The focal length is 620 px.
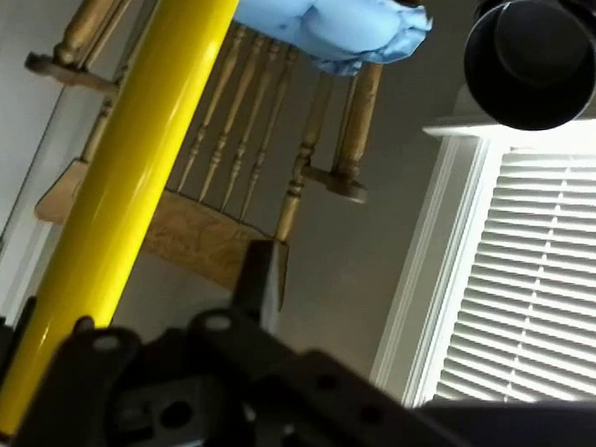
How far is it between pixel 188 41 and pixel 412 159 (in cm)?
78.0

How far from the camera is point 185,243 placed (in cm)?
132.2

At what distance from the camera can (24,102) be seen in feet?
5.433

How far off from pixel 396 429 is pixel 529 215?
3.405 feet

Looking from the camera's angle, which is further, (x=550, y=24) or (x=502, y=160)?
(x=502, y=160)

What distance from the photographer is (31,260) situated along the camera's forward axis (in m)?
1.731

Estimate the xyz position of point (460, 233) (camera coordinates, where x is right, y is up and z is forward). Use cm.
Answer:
(29.2, -1.8, 110.4)

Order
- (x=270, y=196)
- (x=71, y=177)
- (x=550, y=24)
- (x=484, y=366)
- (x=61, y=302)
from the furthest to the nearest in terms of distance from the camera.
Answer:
(x=270, y=196), (x=71, y=177), (x=484, y=366), (x=61, y=302), (x=550, y=24)

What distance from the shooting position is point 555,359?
3.061ft

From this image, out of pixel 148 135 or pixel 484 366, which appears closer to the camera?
pixel 148 135

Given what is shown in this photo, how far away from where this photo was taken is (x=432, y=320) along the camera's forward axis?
109.3cm

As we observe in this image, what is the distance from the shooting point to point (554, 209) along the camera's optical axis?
1010 millimetres

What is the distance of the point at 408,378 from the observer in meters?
1.094

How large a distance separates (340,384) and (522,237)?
40.38 inches

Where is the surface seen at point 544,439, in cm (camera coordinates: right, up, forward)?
(3.5, -3.1, 8.8)

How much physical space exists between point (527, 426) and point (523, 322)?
97.2cm

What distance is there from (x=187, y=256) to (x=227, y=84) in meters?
0.376

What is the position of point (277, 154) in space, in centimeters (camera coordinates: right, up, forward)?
(-4.7, 16.3, 145.2)

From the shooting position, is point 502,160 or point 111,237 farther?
point 502,160

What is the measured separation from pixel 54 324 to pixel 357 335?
0.838 meters

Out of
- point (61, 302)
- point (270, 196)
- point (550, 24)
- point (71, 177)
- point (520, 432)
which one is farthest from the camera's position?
point (270, 196)

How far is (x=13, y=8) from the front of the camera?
160.3 cm

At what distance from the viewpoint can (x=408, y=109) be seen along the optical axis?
50.47 inches
